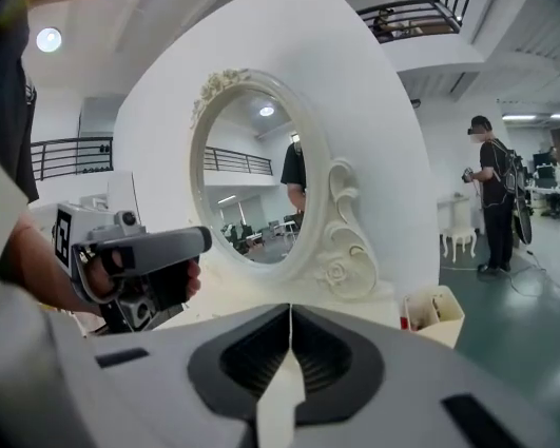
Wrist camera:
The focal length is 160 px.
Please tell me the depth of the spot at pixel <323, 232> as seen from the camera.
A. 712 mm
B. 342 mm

B.

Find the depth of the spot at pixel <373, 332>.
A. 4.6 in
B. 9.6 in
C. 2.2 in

C.

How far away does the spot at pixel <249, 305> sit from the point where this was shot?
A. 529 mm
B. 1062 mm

A.

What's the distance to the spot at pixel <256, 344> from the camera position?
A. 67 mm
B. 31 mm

A.

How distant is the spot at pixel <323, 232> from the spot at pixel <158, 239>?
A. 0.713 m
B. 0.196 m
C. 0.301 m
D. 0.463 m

C.

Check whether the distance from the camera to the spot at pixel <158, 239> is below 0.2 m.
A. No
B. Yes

B.

